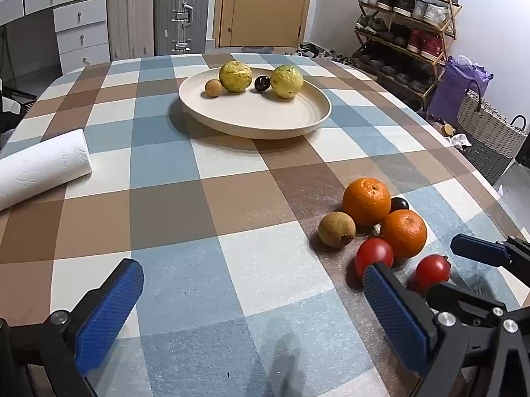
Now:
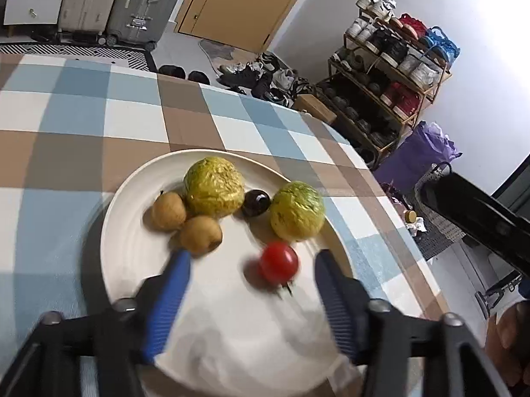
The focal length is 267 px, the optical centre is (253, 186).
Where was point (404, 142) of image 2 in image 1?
[441, 81]
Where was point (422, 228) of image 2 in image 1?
[467, 143]
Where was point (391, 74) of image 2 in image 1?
[409, 24]
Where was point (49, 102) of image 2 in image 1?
[142, 72]
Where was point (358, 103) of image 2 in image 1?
[392, 60]
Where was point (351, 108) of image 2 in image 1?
[387, 66]
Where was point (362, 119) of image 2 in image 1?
[399, 73]
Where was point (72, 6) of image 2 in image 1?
[119, 47]
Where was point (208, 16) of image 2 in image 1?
[240, 25]
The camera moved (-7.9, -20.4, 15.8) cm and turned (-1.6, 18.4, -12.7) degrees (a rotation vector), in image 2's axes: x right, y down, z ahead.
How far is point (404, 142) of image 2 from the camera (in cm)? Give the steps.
In image 1: (441, 81)
Lens distortion: too large to triangulate
Depth ~ 137.8 cm
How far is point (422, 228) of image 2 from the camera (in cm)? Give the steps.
In image 1: (467, 143)
Lens distortion: too large to triangulate
Depth ~ 89.1 cm
